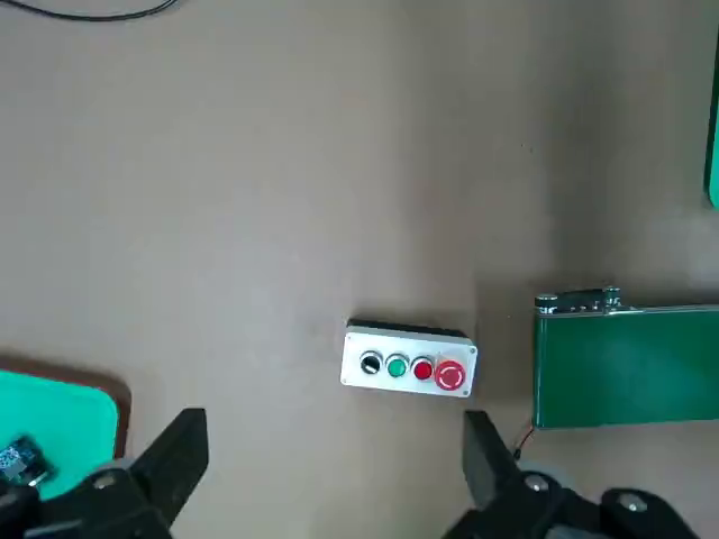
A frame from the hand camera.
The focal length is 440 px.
**Question:** What's the depth to the red mushroom stop button at (451, 375)? Use mm.
**Answer:** 541 mm

**Question:** Tell me how wide the red mushroom stop button at (451, 375) is. Use mm.
**Answer:** 36 mm

